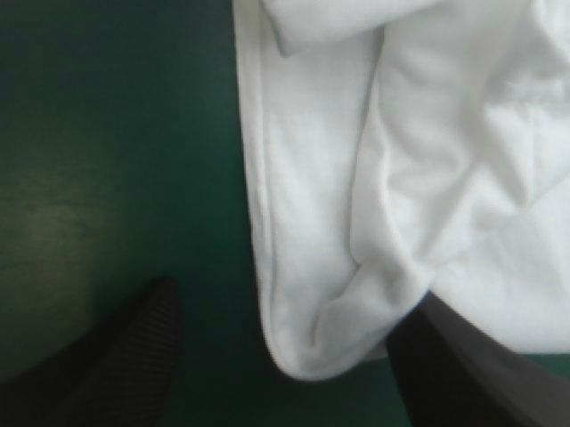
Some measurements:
Q1. how far is the cloth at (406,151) off the gripper line vertically in the hand cam
Use mm.
A1. 42 mm up

Q2. What is the distance between the camera and the cloth (mm)?
A2. around 112 mm

Q3. Which way is the cloth from the fingertips, left or right, and how far (mm)?
A3. 30 mm right

